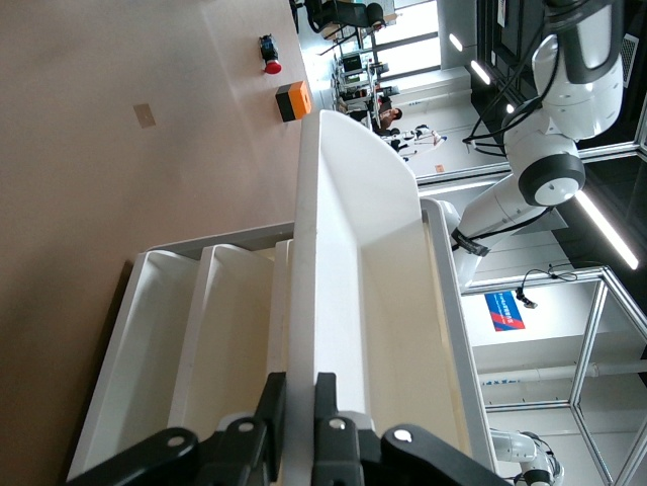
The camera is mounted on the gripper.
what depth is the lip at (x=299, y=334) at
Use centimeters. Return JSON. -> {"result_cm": 16.0}
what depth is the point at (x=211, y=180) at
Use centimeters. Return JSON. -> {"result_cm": 55.3}
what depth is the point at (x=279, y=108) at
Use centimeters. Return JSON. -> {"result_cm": 94.9}
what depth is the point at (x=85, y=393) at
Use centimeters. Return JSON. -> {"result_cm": 29.7}
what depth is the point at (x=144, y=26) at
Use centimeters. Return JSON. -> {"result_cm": 44.6}
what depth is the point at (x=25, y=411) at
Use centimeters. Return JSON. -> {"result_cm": 25.2}
